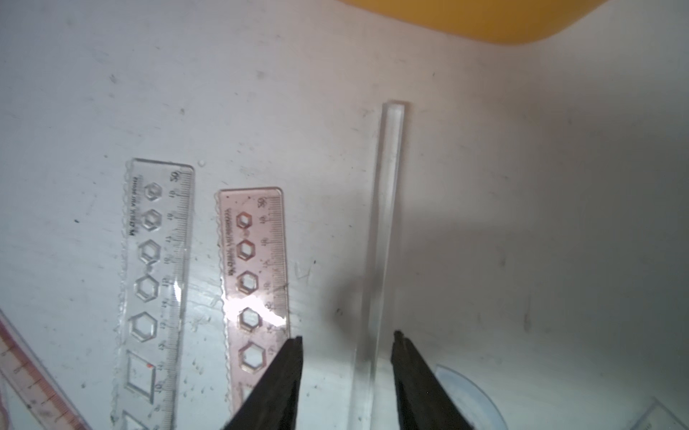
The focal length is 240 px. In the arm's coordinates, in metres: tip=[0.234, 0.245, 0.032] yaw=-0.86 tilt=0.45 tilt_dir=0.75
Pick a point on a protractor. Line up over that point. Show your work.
Protractor: pixel (469, 394)
Going straight down, the gripper lands at: (346, 322)
Offset right in the picture: about 0.061 m
Offset up in the picture: about -0.034 m
Picture right, in the arm's axes = (cos(yaw), sin(yaw)) = (cos(-0.86), sin(-0.86)) = (0.652, -0.758)
Picture up, in the arm's axes = (-sin(yaw), cos(yaw)) = (0.758, 0.652)
Move = offset right * picture right + offset up * picture up = 0.061 * (0.652, -0.758) + (-0.034) * (0.758, 0.652) = (0.014, -0.068) m
Goal = tip + move = (0.234, 0.245) + (0.014, -0.068) = (0.248, 0.177) m
Length of the move = sqrt(0.014^2 + (-0.068)^2) = 0.069 m
Lined up to begin with (within 0.02 m)? 0.069 >= 0.02, so no
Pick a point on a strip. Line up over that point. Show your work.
Strip: pixel (388, 223)
Going straight down, the gripper lands at: (346, 322)
Offset right in the picture: about 0.019 m
Offset up in the picture: about 0.045 m
Picture right, in the arm's axes = (cos(yaw), sin(yaw)) = (cos(-0.86), sin(-0.86)) = (0.652, -0.758)
Picture up, in the arm's axes = (-sin(yaw), cos(yaw)) = (0.758, 0.652)
Move = offset right * picture right + offset up * picture up = 0.019 * (0.652, -0.758) + 0.045 * (0.758, 0.652) = (0.046, 0.015) m
Goal = tip + move = (0.234, 0.245) + (0.046, 0.015) = (0.280, 0.260) m
Length of the move = sqrt(0.046^2 + 0.015^2) = 0.048 m
Lined up to begin with (within 0.02 m)? 0.048 >= 0.02, so no
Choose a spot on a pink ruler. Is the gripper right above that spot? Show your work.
Pink ruler: pixel (257, 278)
Going straight down, the gripper lands at: (346, 322)
Offset right in the picture: about -0.045 m
Offset up in the picture: about 0.020 m
Picture right, in the arm's axes = (cos(yaw), sin(yaw)) = (cos(-0.86), sin(-0.86)) = (0.652, -0.758)
Picture up, in the arm's axes = (-sin(yaw), cos(yaw)) = (0.758, 0.652)
Move = offset right * picture right + offset up * picture up = -0.045 * (0.652, -0.758) + 0.020 * (0.758, 0.652) = (-0.014, 0.047) m
Goal = tip + move = (0.234, 0.245) + (-0.014, 0.047) = (0.220, 0.292) m
Length of the move = sqrt((-0.014)^2 + 0.047^2) = 0.049 m
Lined up (within 0.02 m)? 0.049 >= 0.02, so no
